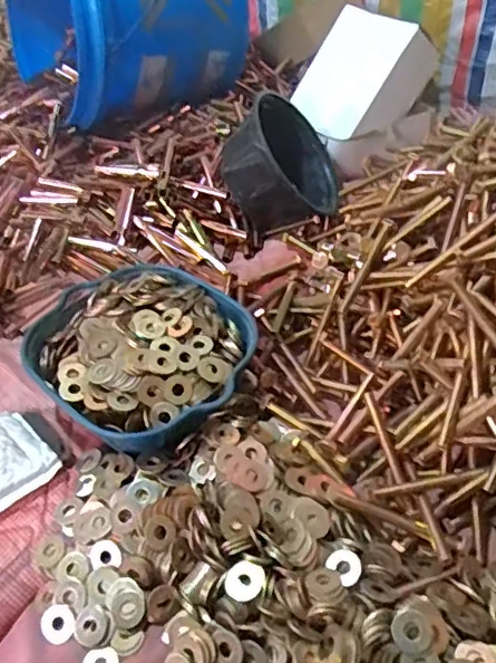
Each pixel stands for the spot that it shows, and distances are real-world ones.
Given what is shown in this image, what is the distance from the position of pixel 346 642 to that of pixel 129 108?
703 millimetres

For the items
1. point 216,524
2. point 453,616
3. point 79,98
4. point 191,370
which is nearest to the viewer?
point 453,616

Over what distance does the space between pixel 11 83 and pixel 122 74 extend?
0.881 ft

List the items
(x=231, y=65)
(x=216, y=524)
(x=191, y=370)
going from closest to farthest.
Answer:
1. (x=216, y=524)
2. (x=191, y=370)
3. (x=231, y=65)

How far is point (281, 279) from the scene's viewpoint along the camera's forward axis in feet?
2.380

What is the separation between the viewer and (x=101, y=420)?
51.7 centimetres

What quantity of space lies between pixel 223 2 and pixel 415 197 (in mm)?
452

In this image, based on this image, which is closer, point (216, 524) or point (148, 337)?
point (216, 524)

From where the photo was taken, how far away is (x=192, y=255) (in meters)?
0.781

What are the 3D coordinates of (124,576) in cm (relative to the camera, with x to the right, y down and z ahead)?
(-9.2, 18.2, 47.5)

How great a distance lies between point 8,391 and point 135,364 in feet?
0.532

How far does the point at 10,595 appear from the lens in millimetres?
475

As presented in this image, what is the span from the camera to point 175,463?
0.520m

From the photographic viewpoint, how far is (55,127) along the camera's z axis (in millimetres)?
853

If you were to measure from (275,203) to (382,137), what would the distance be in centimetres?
18.3

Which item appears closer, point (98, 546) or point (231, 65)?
point (98, 546)

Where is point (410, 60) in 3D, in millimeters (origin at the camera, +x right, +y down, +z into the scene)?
(210, -349, 813)

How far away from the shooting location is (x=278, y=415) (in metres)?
0.570

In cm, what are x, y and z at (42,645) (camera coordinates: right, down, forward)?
(-14.8, 22.5, 45.9)

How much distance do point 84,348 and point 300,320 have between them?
227mm

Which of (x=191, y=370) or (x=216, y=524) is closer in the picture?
(x=216, y=524)

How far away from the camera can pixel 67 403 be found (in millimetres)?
529

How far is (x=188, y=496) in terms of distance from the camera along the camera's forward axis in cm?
49.4
